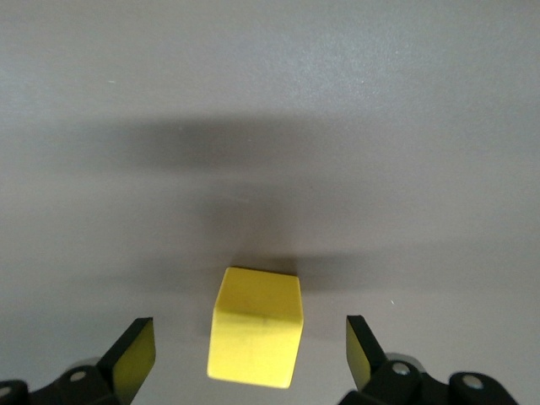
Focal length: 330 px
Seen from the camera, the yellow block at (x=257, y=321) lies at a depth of 178 mm.
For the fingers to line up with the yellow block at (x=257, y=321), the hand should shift 3 mm right.
